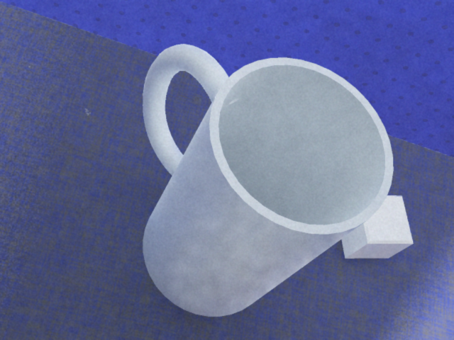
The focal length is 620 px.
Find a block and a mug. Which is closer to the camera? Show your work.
Block: pixel (380, 232), depth ~ 30.2 cm
Mug: pixel (279, 159), depth ~ 27.0 cm
Comparison: 27.0 < 30.2
Closer: mug
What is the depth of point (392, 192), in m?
0.35
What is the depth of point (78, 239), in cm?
28.1
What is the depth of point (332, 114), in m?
0.23
